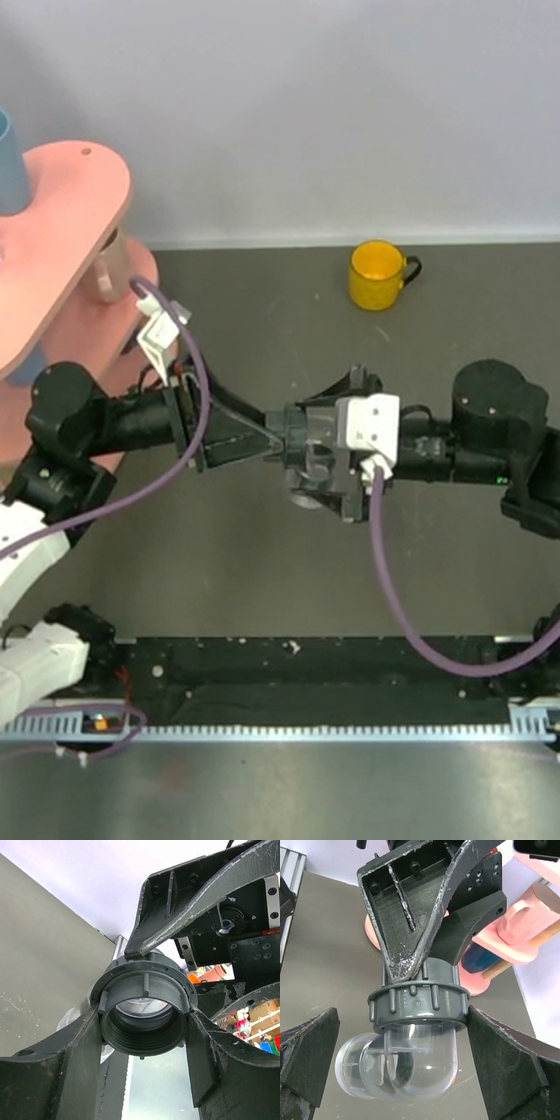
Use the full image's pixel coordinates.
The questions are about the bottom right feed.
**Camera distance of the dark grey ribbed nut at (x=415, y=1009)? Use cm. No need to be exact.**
13

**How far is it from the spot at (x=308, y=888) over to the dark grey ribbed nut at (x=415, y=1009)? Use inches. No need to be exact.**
24

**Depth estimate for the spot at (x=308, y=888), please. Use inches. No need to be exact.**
23

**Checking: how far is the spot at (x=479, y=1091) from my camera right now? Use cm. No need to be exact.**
53

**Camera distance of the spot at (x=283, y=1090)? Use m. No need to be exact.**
0.08

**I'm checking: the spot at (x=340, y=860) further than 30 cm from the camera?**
Yes.

